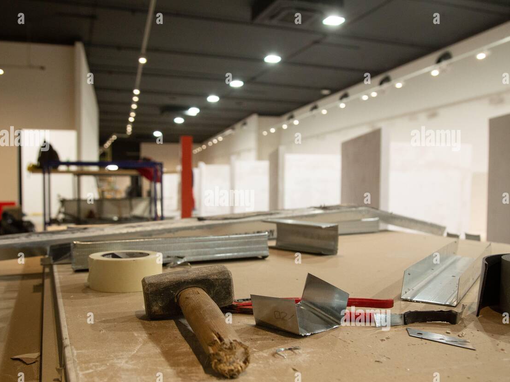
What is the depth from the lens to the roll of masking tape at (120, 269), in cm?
130.1
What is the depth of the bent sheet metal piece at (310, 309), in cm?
96.7
